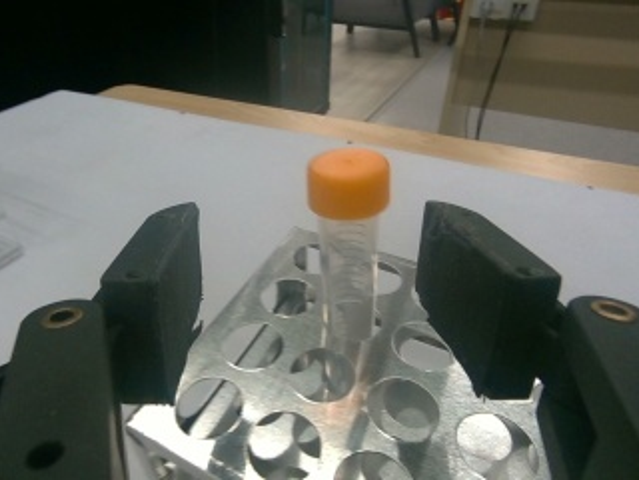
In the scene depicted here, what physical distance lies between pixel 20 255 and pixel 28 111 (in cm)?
30.1

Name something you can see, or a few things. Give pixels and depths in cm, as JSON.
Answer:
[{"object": "metal rack", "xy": [286, 401], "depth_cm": 11.8}]

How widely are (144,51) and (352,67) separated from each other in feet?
6.545

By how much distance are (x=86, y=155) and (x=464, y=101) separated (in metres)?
1.354

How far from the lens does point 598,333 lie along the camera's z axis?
0.069 m

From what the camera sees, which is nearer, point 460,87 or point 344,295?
point 344,295

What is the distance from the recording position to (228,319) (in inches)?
5.56

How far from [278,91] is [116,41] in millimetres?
603

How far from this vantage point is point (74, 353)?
0.193ft

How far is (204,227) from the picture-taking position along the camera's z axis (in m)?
0.307

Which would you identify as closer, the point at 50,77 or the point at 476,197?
the point at 476,197

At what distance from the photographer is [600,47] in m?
1.262

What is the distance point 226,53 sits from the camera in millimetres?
1397

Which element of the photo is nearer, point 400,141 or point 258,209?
point 258,209

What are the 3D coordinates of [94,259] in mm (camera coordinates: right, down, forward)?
(-149, 13, 275)

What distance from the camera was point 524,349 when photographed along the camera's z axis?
0.269 ft

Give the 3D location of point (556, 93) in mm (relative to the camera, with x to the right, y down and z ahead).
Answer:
(703, -439, 1362)

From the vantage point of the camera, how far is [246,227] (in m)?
0.309
